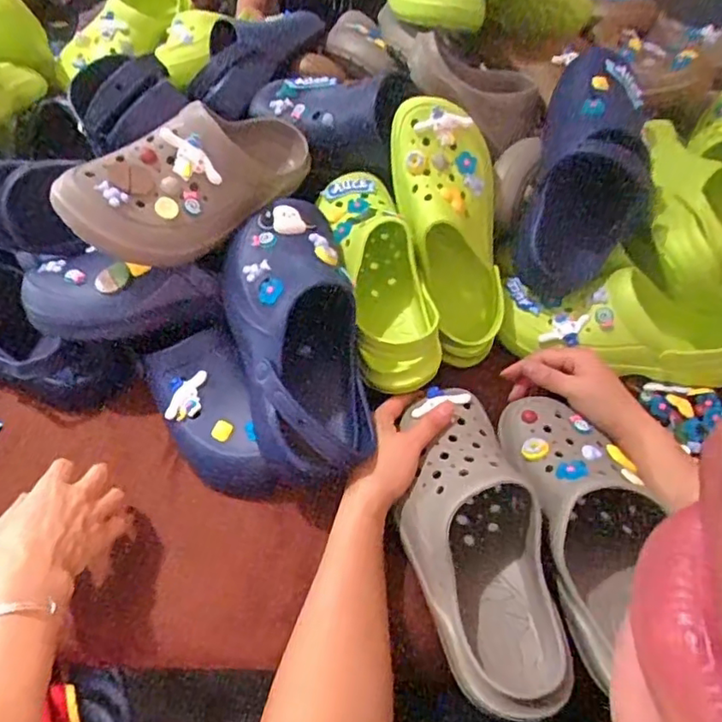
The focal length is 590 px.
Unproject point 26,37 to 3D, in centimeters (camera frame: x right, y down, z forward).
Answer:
(-47.1, -45.6, 85.4)

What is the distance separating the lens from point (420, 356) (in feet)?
1.882

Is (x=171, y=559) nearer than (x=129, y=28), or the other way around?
(x=171, y=559)

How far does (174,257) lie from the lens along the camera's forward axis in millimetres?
556

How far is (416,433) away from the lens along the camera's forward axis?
548mm

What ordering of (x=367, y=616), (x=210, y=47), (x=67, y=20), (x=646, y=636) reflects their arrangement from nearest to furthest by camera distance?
(x=646, y=636) < (x=367, y=616) < (x=210, y=47) < (x=67, y=20)

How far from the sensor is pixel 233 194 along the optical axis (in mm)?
587

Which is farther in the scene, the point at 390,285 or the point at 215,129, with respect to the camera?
the point at 390,285

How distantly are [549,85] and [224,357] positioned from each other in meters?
0.586

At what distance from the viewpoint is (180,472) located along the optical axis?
1.951 feet

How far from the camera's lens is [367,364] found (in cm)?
57.4

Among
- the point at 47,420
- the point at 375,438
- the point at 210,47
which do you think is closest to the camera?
the point at 375,438

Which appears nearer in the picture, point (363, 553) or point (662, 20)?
point (363, 553)

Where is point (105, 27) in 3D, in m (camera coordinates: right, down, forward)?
(-0.385, -0.501, 0.912)

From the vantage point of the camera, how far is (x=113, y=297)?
604 millimetres

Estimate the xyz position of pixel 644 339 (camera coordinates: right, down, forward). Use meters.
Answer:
(0.309, -0.023, 0.644)

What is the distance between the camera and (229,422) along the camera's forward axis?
0.574 m

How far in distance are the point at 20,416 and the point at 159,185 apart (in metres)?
0.313

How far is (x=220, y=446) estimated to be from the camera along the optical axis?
0.565m

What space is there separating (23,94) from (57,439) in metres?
0.466

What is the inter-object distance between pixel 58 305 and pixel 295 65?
0.478 meters

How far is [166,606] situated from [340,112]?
0.570 meters

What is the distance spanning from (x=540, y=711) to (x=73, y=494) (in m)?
0.377
